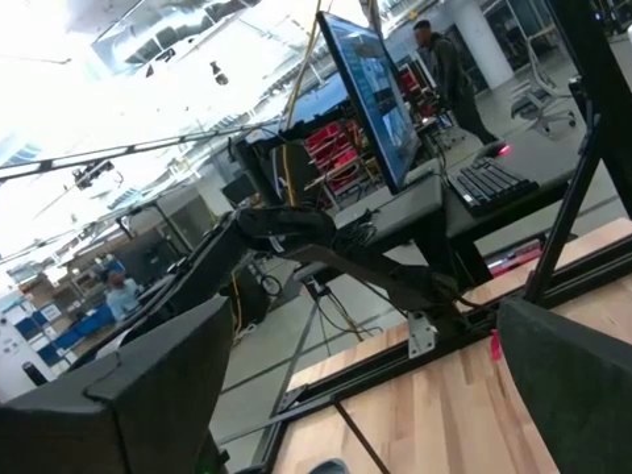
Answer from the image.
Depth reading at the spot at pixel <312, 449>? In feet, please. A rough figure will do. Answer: Around 2 ft
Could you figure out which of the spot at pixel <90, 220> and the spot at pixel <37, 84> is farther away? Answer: The spot at pixel <90, 220>
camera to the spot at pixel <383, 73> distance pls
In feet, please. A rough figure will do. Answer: Around 4 ft
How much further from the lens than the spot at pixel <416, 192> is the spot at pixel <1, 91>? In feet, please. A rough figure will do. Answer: Around 8 ft
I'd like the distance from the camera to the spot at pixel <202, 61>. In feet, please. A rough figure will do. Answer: Around 16 ft
